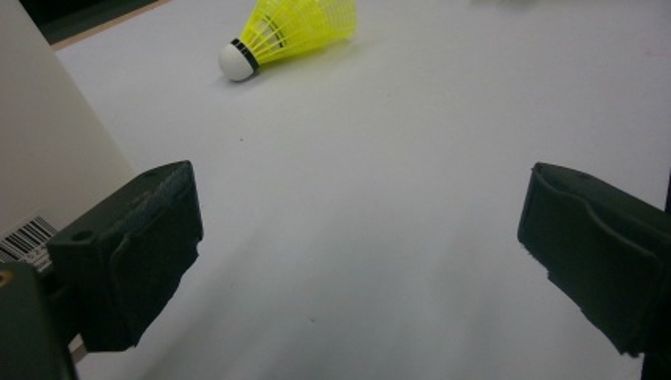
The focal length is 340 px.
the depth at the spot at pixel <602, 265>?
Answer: 0.066 metres.
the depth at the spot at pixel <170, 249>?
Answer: 0.078 metres.
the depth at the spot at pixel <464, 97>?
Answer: 0.221 metres.
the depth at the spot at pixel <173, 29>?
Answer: 0.362 metres.
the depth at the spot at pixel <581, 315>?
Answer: 0.121 metres.
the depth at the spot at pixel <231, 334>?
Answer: 0.130 metres.
